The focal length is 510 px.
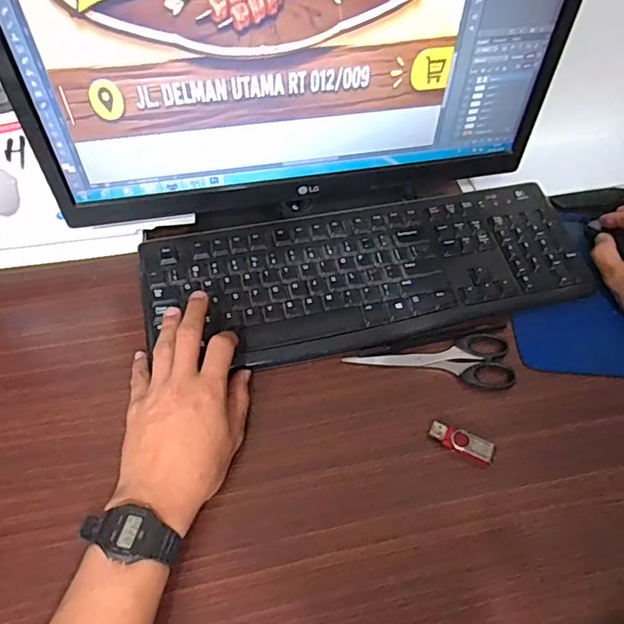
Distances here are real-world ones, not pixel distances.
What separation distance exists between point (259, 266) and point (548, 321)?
286mm

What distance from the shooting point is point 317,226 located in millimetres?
525

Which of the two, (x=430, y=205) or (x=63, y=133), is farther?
(x=430, y=205)

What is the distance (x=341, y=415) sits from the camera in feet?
1.434

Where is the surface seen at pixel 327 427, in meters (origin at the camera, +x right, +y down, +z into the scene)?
(0.013, 0.098, 0.431)

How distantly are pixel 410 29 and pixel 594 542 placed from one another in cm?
41.8

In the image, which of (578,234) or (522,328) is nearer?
(522,328)

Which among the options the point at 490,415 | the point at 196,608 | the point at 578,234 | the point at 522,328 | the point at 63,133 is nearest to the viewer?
the point at 196,608

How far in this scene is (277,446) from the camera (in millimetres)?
420

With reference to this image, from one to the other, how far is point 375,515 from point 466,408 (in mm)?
124

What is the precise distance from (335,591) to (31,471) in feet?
0.826

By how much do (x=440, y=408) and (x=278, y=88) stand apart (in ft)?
0.978

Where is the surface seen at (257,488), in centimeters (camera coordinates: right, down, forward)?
(-4.3, 13.8, 39.6)

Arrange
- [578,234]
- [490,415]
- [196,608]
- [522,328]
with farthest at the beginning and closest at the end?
[578,234] > [522,328] > [490,415] > [196,608]

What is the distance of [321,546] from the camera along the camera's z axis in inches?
14.63

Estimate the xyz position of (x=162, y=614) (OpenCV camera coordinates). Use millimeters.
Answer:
(-102, 206, 345)

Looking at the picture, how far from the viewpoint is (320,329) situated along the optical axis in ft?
1.540

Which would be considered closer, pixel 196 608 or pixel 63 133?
pixel 196 608

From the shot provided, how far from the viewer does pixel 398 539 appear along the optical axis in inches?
14.85

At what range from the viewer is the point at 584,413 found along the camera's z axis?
1.460ft

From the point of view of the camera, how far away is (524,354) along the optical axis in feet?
1.592

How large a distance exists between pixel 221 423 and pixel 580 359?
33.9 centimetres

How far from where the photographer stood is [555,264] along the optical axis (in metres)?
0.519
